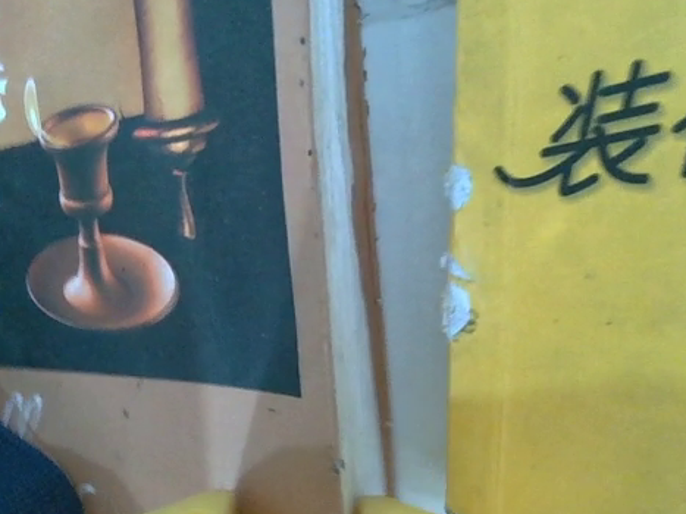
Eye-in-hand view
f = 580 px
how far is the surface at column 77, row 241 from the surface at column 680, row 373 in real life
about 3.6 in
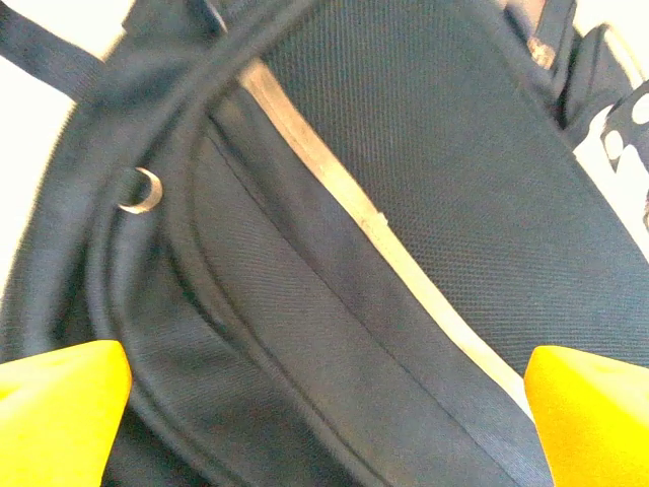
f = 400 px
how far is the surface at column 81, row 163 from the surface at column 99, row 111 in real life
about 0.8 in
